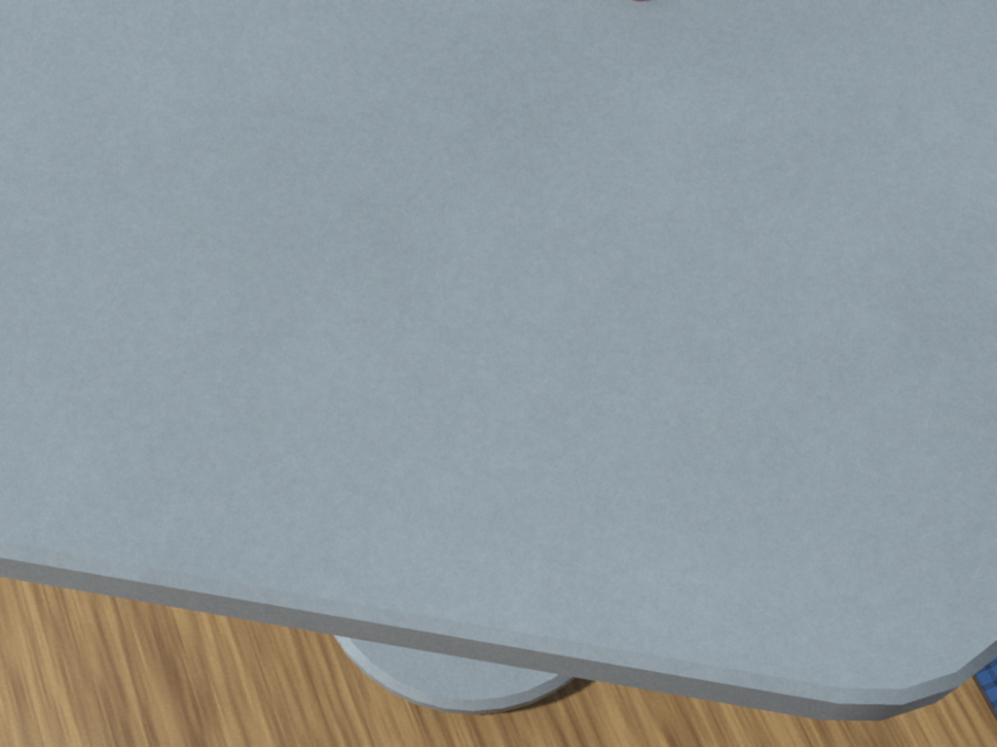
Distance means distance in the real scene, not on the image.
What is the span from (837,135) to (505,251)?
0.113 ft

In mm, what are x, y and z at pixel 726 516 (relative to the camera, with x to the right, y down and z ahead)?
(19, 12, 115)

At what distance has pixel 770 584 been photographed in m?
0.113

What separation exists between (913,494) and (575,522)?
29 millimetres

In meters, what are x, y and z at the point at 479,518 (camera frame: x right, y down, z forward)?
(-0.002, 0.012, 0.114)

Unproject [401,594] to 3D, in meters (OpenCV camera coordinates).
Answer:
(-0.008, 0.018, 0.111)

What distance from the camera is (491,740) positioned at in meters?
0.315

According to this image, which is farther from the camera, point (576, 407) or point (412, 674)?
point (412, 674)

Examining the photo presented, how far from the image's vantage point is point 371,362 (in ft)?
0.394

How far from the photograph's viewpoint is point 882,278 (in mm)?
126

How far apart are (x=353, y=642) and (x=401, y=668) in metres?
0.012

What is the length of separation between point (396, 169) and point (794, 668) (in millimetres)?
57

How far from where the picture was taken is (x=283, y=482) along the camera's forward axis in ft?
0.377

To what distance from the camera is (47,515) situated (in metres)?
0.113

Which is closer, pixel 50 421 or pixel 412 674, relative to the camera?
pixel 50 421

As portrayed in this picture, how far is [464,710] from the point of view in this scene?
0.312 m

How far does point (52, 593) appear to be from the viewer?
326 millimetres

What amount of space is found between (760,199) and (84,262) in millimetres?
62

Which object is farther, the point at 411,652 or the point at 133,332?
the point at 411,652

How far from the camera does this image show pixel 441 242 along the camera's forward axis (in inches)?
4.95

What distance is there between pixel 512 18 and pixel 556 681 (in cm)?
20.6
